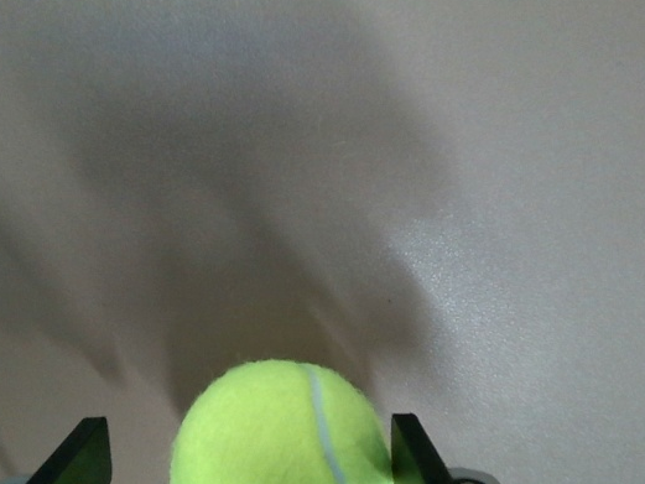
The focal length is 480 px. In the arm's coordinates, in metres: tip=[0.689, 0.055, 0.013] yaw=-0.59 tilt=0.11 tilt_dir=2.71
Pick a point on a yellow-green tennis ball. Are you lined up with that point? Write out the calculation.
Yellow-green tennis ball: pixel (282, 457)
Where the gripper would land: (251, 435)
Error right in the image ~ 0.015 m
Error up in the image ~ 0.015 m (measured in the arm's xy plane; from this camera angle, the point appears below the landing spot)
Image right, in the arm's axes = (cos(yaw), sin(yaw)) = (cos(-0.59), sin(-0.59)) = (0.831, -0.556)
Image up, in the arm's axes = (-sin(yaw), cos(yaw)) = (0.556, 0.831)
Move = error right * image right + error up * image up = 0.015 * (0.831, -0.556) + 0.015 * (0.556, 0.831) = (0.021, 0.004) m
Target = tip + move = (0.689, 0.055) + (0.021, 0.004) = (0.710, 0.059) m
Length of the move = sqrt(0.021**2 + 0.004**2) = 0.021 m
Lined up (within 0.02 m)? 0.021 >= 0.02, so no
